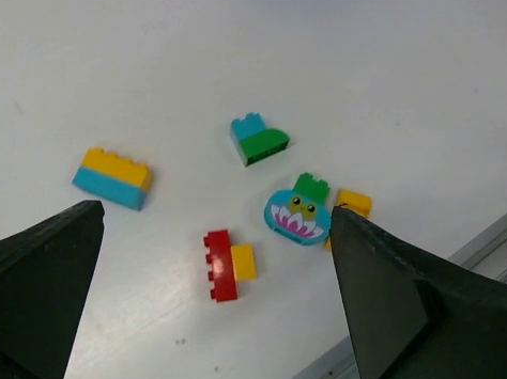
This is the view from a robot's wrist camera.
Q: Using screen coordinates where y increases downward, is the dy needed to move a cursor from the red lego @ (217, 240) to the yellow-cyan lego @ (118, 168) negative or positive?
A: negative
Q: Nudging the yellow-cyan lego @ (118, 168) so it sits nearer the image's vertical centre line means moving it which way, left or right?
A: right
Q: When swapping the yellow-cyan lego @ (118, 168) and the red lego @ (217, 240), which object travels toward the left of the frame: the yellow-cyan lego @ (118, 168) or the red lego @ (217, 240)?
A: the red lego
